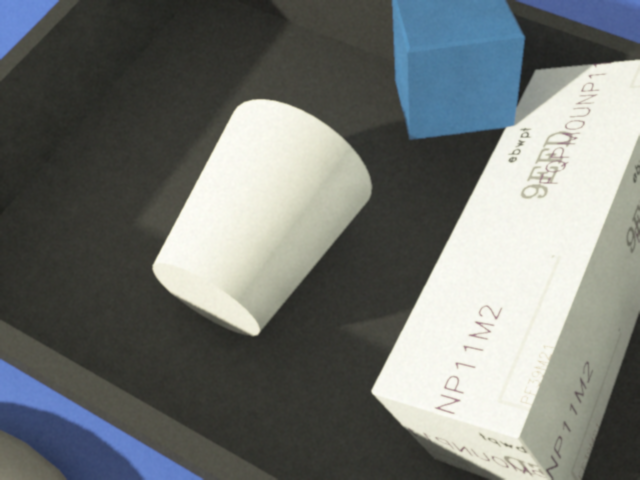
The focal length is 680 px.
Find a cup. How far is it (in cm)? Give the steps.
Position in the image: (261, 215)
Endpoints: (197, 311), (323, 123)
Span in the image = √((323 − 197)² + (311 − 123)²) = 226 px
Physical span ≈ 11.5 cm
Distance = focal length × physical span ÷ span in the image = 680 × 11.5 ÷ 226 = 34.6 cm
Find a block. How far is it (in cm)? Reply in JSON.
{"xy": [456, 65], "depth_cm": 32.9}
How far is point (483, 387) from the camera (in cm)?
26.8
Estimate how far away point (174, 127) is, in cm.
43.7
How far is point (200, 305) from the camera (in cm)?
34.5
